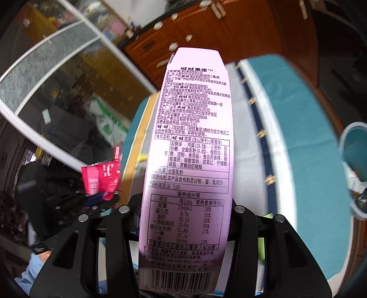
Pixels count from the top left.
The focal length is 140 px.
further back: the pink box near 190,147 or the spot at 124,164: the spot at 124,164
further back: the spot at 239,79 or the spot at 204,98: the spot at 239,79
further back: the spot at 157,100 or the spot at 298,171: the spot at 157,100
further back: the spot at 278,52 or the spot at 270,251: the spot at 278,52
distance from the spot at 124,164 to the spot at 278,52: 138.3 centimeters
